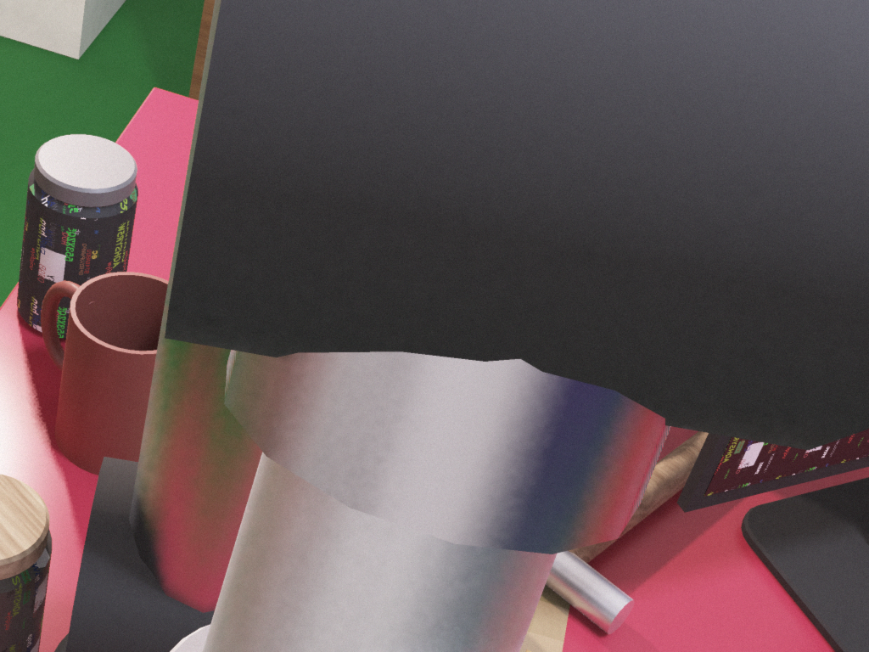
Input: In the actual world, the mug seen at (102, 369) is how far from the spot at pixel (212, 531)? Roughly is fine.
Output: Straight-line distance, the mug seen at (102, 369) to the spot at pixel (212, 531): 11 inches.
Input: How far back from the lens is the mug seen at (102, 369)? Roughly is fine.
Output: The mug seen at (102, 369) is at a depth of 39 inches.
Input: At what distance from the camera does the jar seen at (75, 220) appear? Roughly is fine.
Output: From the viewpoint of this photo, the jar seen at (75, 220) is 41 inches away.
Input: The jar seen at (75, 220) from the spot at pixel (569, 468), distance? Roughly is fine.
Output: From the jar seen at (75, 220) to the spot at pixel (569, 468) it is 32 inches.
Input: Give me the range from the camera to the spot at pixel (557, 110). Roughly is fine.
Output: The scene depth at the spot at pixel (557, 110) is 9 inches.
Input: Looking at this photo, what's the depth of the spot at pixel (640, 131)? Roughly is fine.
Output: The spot at pixel (640, 131) appears at a camera distance of 9 inches.
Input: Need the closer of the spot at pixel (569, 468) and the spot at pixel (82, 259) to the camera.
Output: For the spot at pixel (569, 468) versus the spot at pixel (82, 259), closer to the camera is the spot at pixel (569, 468).
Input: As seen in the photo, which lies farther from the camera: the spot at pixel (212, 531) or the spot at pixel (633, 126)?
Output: Comparing the spot at pixel (633, 126) and the spot at pixel (212, 531), the more distant object is the spot at pixel (212, 531).
